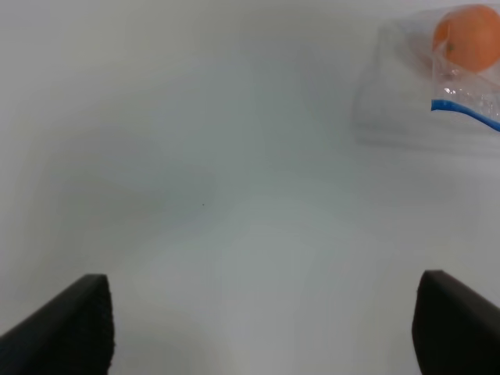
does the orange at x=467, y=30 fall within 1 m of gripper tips Yep.
